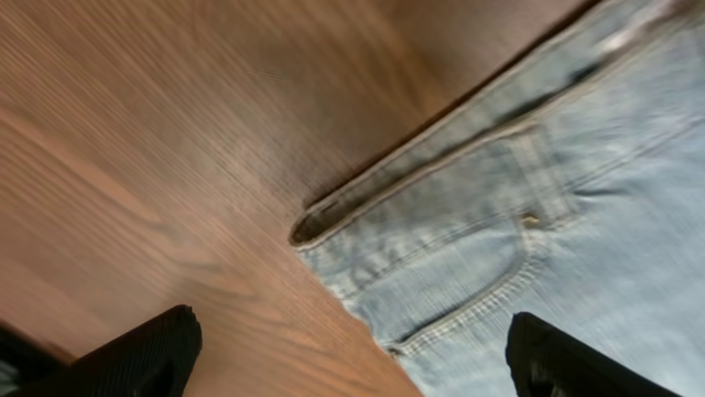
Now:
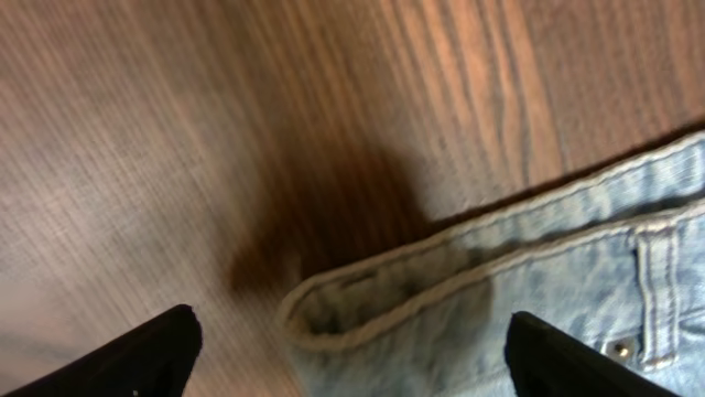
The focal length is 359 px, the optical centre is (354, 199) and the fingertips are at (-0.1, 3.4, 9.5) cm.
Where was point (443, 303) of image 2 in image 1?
[368, 213]
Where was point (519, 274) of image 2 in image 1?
[423, 183]
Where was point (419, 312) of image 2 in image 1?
[352, 221]
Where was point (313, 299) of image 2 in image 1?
[310, 221]
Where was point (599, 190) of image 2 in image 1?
[476, 109]
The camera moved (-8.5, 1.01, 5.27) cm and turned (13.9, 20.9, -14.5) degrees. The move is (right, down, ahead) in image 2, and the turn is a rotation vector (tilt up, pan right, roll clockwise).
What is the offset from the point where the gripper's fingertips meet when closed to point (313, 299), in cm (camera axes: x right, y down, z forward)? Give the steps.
Same point in image 1: (310, 221)
Lens distortion: small
Corrected for the turn = (310, 221) rotated by (-13.9, -20.9, 14.5) degrees = (142, 288)
Shift in x = 142 - 313 = -171 px
Pixels from centre = 142 - 354 = -212 px
Depth = (focal length × move right - pixels from centre × move ahead) / shift = (359 × (-8.5) - (-212) × 5.27) / (-171) = (-3051.5 - (-1117.24)) / (-171) = -1934.26 / (-171) = 11.3 cm
Right of the camera = (x - centre x) × depth / focal length = (313 - 354) × 11.3 / 359 = -1.3 cm
Down from the camera = (y - centre y) × depth / focal length = (299 - 199) × 11.3 / 359 = 3.1 cm
From the fingertips = (right, down, depth) - fingertips = (-1.3, 3.1, 11.3) - (-0.1, 3.4, 9.5) = (-1.2, -0.3, 1.8) cm
Between the fingers? no
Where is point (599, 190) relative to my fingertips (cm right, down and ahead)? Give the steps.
Same point in image 1: (476, 109)
Lens distortion: small
Corrected for the turn = (476, 109) rotated by (-13.9, -20.9, 14.5) degrees = (347, 215)
Shift in x = 347 - 599 = -252 px
Pixels from centre = 347 - 354 = -7 px
Depth = (focal length × move right - pixels from centre × move ahead) / shift = (359 × (-8.5) - (-7) × 5.27) / (-252) = (-3051.5 - (-36.89)) / (-252) = -3014.61 / (-252) = 12.0 cm
Right of the camera = (x - centre x) × depth / focal length = (599 - 354) × 12.0 / 359 = 8.2 cm
Down from the camera = (y - centre y) × depth / focal length = (190 - 199) × 12.0 / 359 = -0.3 cm
From the fingertips = (right, down, depth) - fingertips = (8.2, -0.3, 12.0) - (-0.1, 3.4, 9.5) = (8.3, -3.7, 2.5) cm
Between the fingers? no
